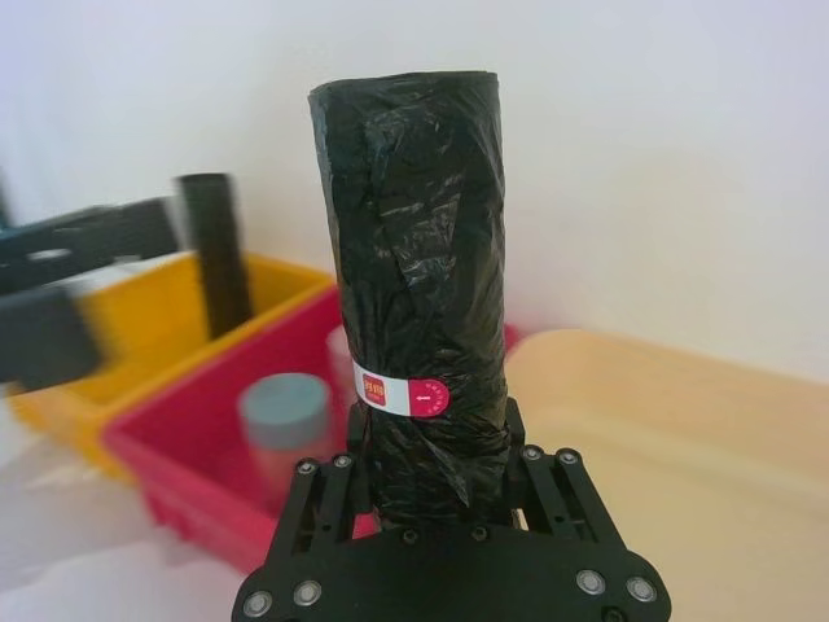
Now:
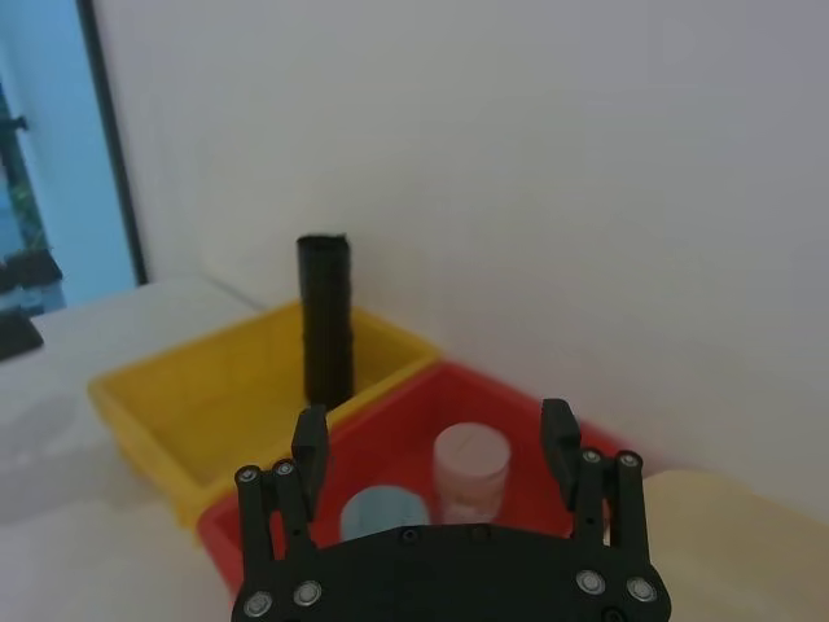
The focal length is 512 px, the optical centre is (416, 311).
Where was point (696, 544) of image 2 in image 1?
[572, 396]
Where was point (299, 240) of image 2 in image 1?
[179, 178]
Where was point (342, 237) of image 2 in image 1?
[223, 174]
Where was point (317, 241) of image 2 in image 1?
[198, 178]
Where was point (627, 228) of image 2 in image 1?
hidden
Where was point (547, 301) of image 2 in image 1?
hidden
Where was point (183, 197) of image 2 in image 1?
[56, 176]
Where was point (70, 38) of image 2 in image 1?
out of view
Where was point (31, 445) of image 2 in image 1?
out of view
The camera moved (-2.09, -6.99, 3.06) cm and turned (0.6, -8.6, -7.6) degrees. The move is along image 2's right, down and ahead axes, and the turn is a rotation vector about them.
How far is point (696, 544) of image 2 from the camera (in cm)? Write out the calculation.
Same point in image 1: (572, 396)
Lens distortion: small
With the camera's turn undone = (572, 396) rotated by (-0.6, 8.6, 7.6) degrees = (647, 433)
Disparity in y = 433 - 544 = -111 px
Pixels from centre = 433 - 311 = 122 px
Depth = (focal length * move down - pixels from centre * move ahead) / disparity = (512 * (-6.99) - 122 * 3.06) / (-111) = (-3578.88 - 373.32) / (-111) = -3952.2 / (-111) = 35.6 cm
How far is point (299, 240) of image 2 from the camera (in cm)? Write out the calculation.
Same point in image 1: (179, 178)
Lens distortion: small
With the camera's turn undone = (179, 178) rotated by (-0.6, 8.6, 7.6) degrees = (285, 167)
Disparity in y = 167 - 240 = -73 px
Pixels from centre = 167 - 311 = -144 px
Depth = (focal length * move down - pixels from centre * move ahead) / disparity = (512 * (-6.99) - (-144) * 3.06) / (-73) = (-3578.88 - (-440.64)) / (-73) = -3138.24 / (-73) = 43.0 cm
